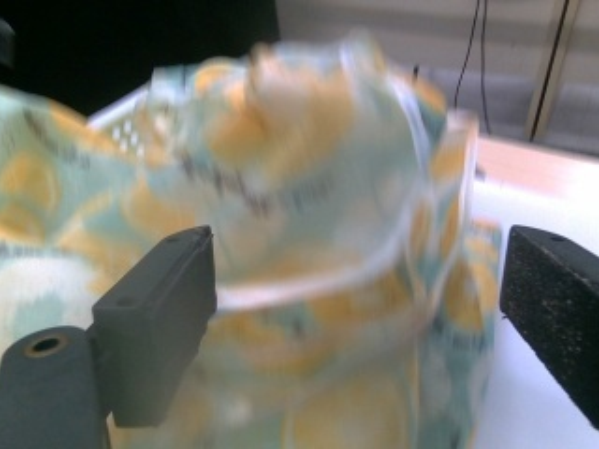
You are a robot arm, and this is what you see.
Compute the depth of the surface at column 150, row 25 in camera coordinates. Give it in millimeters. About 1228 mm
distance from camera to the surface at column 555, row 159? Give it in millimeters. About 429 mm
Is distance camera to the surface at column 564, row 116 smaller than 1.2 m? No
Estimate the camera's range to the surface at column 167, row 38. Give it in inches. About 50.5 in
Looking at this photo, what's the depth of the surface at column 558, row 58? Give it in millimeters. About 1248 mm
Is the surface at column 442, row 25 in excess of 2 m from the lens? No
